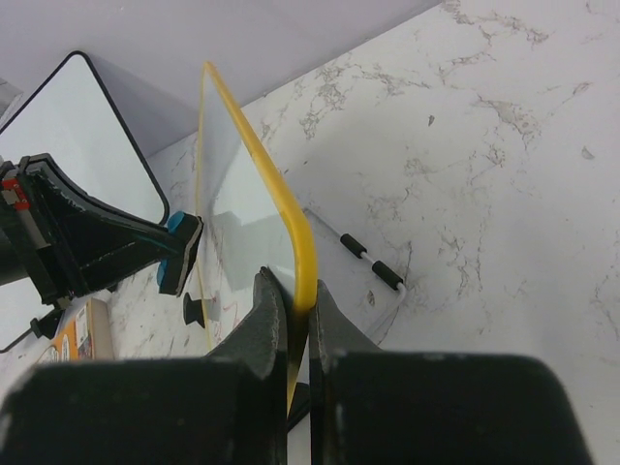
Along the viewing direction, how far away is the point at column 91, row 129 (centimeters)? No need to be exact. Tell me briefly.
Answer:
I'd say 54 centimetres.
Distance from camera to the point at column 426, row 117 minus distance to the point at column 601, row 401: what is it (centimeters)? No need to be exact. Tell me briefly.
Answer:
by 16 centimetres
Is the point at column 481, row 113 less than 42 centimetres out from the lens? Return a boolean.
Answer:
true
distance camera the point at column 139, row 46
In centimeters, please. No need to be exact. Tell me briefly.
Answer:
About 53 centimetres from the camera.
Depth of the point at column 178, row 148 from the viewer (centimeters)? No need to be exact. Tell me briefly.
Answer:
Its depth is about 66 centimetres.
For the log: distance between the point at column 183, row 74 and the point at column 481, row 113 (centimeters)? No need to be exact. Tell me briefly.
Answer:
Close to 43 centimetres.
